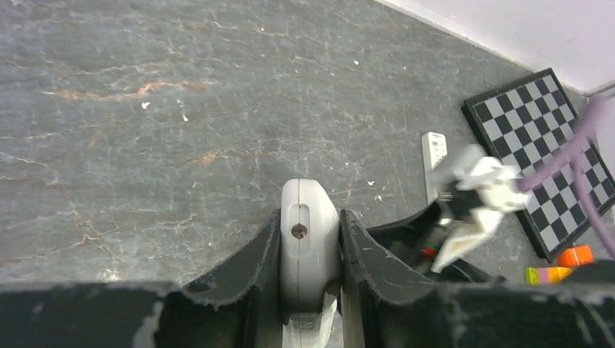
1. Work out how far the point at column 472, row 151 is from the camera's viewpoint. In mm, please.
I'd say 218 mm.
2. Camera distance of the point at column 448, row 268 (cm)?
Roughly 24.0 cm.
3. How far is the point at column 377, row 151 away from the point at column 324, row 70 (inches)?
About 5.9 in apart.
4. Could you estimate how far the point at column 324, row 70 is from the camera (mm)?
Roughly 534 mm from the viewpoint.
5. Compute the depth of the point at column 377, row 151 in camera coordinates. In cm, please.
The point at column 377, row 151 sits about 52.9 cm away.
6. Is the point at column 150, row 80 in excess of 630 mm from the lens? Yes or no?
No
